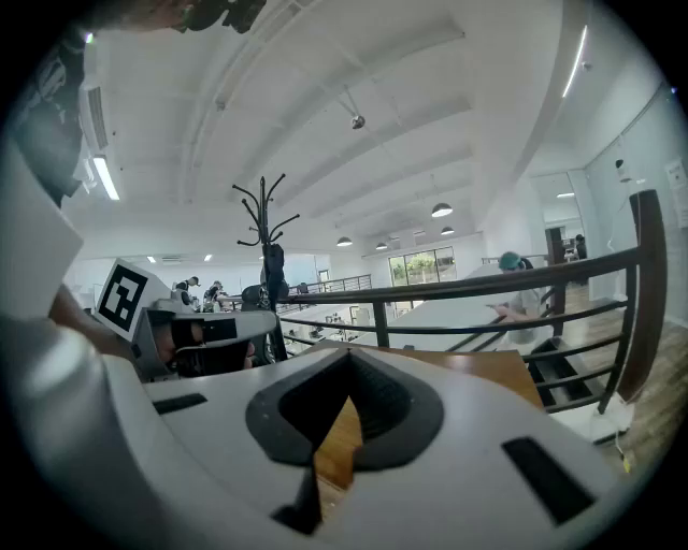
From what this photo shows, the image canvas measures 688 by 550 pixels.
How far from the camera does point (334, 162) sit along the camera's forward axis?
322.7cm

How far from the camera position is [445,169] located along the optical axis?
3.248 metres

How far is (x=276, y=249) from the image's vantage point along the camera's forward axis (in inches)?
30.40

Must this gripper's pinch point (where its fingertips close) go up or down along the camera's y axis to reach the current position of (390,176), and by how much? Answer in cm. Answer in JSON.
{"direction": "up", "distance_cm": 248.2}

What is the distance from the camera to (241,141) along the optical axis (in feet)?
7.096

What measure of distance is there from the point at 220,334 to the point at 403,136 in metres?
3.837

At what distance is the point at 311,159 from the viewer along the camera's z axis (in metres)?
3.052

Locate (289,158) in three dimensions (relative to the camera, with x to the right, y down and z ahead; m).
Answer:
(-1.198, -2.380, 2.915)

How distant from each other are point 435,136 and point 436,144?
212 millimetres

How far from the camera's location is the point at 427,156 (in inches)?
117.76

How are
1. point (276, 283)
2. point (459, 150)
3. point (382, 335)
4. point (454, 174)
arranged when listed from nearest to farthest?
point (276, 283) < point (382, 335) < point (459, 150) < point (454, 174)

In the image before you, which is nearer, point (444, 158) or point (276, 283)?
point (276, 283)

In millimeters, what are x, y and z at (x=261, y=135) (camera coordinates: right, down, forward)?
(-1518, -2425, 2202)

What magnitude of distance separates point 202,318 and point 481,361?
2.430 feet

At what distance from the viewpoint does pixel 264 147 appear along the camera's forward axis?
2458 millimetres

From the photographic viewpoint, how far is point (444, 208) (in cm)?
324.3

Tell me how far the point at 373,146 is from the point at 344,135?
2.121 ft

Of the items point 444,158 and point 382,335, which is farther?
point 444,158

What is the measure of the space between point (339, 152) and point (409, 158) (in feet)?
5.197

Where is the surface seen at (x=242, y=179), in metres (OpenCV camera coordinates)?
(-2.376, -2.083, 3.039)

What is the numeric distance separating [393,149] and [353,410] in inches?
158.76

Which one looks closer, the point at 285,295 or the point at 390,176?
the point at 285,295

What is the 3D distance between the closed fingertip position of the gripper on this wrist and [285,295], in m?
0.806

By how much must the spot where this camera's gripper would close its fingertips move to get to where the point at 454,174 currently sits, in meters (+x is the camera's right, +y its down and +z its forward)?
(2.791, -2.554, 3.266)

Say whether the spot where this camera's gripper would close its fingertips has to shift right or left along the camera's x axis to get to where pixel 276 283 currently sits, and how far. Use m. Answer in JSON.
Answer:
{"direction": "left", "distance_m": 0.328}

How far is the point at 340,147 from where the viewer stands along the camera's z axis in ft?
9.282

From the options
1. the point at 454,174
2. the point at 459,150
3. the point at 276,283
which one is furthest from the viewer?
the point at 454,174
